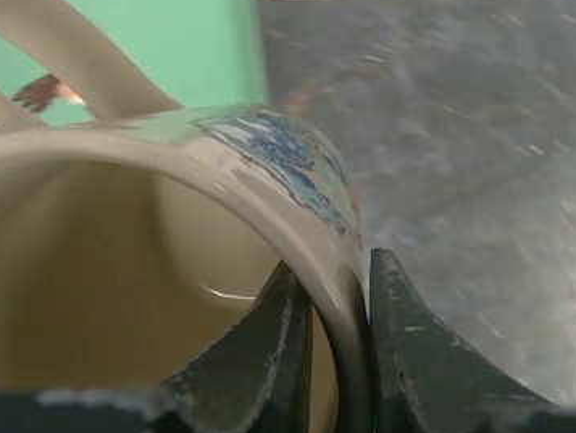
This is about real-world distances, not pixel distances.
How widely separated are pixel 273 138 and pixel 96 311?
0.064 meters

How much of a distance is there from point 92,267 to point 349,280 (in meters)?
0.080

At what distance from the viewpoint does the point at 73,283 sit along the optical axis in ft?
0.558

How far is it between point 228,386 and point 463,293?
1.068ft

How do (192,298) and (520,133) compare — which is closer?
(192,298)

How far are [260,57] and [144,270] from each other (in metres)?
0.217

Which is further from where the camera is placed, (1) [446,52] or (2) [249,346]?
(1) [446,52]

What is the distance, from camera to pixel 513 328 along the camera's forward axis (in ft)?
1.262

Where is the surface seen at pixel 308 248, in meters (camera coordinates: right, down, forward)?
(0.004, 0.005, 0.112)

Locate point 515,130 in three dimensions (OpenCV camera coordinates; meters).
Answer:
(0.125, -0.047, 0.372)

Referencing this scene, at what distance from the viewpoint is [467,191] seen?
0.379 metres

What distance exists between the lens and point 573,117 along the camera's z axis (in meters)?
0.368

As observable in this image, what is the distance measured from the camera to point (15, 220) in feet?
0.474

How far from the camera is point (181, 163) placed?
10.4 centimetres

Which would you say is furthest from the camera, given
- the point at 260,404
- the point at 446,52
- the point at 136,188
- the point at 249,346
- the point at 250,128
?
the point at 446,52

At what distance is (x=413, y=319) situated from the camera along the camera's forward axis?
9.9 cm

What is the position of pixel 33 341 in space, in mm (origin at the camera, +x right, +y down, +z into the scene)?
(-55, 27, 160)

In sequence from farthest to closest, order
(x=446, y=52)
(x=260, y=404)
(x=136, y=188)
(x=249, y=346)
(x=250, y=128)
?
(x=446, y=52)
(x=136, y=188)
(x=250, y=128)
(x=249, y=346)
(x=260, y=404)

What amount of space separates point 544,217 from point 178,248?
0.246 m

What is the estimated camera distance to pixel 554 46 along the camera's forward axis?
36.5cm

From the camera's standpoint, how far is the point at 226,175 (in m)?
0.107

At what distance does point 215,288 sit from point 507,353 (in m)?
0.237

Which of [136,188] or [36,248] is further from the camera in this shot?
[136,188]
